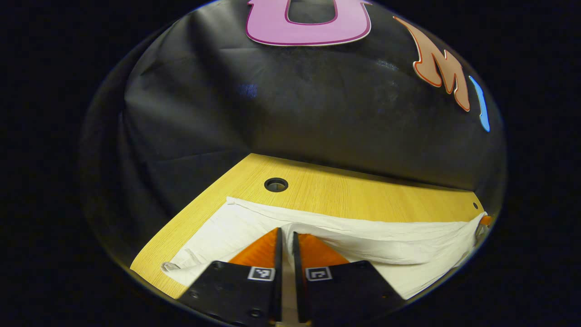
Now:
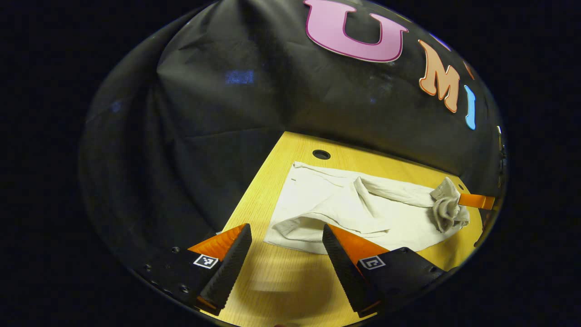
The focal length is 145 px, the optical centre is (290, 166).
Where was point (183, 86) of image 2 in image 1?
moved
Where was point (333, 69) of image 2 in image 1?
moved
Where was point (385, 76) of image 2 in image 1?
moved
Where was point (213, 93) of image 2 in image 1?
moved
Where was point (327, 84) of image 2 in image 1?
moved
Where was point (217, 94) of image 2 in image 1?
moved
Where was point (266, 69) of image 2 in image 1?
moved
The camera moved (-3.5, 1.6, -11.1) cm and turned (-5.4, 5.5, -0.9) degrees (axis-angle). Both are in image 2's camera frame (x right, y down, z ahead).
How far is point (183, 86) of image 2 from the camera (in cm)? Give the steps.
In image 1: it moved, so can't triangulate
Depth by eye ≈ 9.5 cm
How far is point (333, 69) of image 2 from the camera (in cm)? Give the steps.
In image 1: it moved, so can't triangulate
Depth by eye ≈ 9.7 cm
